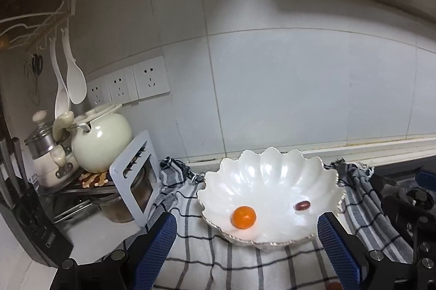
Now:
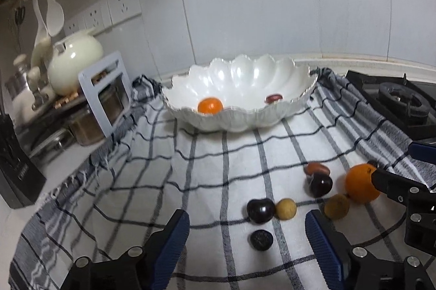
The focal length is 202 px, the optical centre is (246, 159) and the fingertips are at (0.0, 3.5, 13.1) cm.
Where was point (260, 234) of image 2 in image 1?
out of view
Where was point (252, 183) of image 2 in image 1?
out of view
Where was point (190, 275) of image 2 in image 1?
out of view
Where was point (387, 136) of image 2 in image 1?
[397, 251]
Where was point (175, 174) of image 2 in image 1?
[216, 286]
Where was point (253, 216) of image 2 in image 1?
out of view
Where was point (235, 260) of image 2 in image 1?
out of view
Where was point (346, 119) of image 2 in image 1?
[365, 230]
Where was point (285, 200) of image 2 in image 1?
out of view
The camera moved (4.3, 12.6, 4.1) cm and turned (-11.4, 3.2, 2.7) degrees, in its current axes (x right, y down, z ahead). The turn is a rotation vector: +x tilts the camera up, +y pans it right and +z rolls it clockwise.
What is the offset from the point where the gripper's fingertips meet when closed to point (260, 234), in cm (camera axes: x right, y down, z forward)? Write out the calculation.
In image 1: out of view, so can't triangulate
Depth by eye ≈ 18.3 cm
Right of the camera ≈ 1.3 cm
Down from the camera ≈ 7.1 cm
From the fingertips = (right, down, depth) − fingertips = (1.3, 7.1, 18.3) − (0.0, 3.5, 13.1) = (1.3, 3.6, 5.2) cm
If I closed now, would that point be between the fingertips? no
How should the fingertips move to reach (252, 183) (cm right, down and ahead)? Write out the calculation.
In image 1: out of view, so can't triangulate
Depth by eye ≈ 24.8 cm
Right of the camera = (x − centre x) × depth / focal length = (252 − 246) × 24.8 / 202 = 0.7 cm
Down from the camera = (y − centre y) × depth / focal length = (183 − 159) × 24.8 / 202 = 2.9 cm
From the fingertips = (right, down, depth) − fingertips = (0.7, 2.9, 24.8) − (0.0, 3.5, 13.1) = (0.7, -0.6, 11.7) cm
If I closed now, would that point be between the fingertips? no
